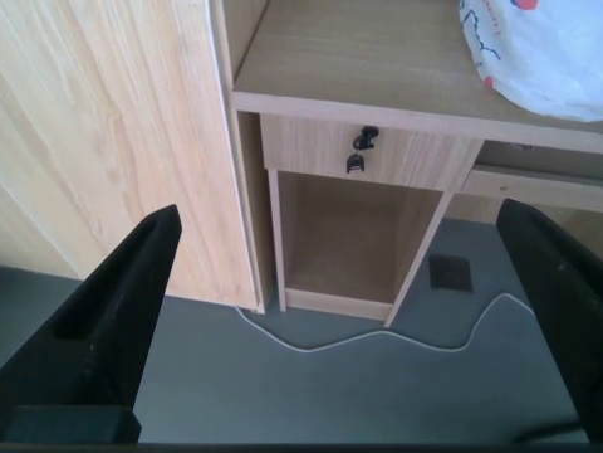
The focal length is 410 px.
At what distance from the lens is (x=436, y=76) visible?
55.0 centimetres

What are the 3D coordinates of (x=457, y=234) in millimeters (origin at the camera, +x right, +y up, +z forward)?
(479, -26, 1288)

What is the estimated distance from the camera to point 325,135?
22.54 inches

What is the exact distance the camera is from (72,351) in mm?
79

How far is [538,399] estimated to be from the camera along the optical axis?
1.03m

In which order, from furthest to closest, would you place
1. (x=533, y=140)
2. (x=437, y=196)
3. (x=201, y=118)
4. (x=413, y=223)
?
(x=413, y=223), (x=437, y=196), (x=201, y=118), (x=533, y=140)

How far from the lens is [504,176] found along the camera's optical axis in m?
0.59

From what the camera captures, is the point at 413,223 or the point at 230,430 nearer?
the point at 413,223

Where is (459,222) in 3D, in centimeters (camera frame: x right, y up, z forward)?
(49.4, 1.2, 131.7)

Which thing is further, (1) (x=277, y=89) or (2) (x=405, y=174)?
(2) (x=405, y=174)

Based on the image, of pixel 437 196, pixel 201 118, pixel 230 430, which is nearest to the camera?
pixel 201 118

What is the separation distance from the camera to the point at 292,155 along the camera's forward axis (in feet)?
2.03

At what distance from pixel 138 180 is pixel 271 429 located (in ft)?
2.13

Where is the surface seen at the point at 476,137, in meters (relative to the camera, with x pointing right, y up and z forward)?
(0.216, 0.109, 0.520)

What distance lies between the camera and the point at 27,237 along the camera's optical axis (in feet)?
3.04

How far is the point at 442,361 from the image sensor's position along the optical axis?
107.4 cm

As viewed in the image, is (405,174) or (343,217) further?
(343,217)

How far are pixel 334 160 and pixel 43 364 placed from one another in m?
0.56

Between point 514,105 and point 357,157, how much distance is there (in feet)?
0.66

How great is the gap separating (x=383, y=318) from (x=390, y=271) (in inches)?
5.35

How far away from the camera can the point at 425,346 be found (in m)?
1.09

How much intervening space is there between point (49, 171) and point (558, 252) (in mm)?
794

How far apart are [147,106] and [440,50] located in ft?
1.34
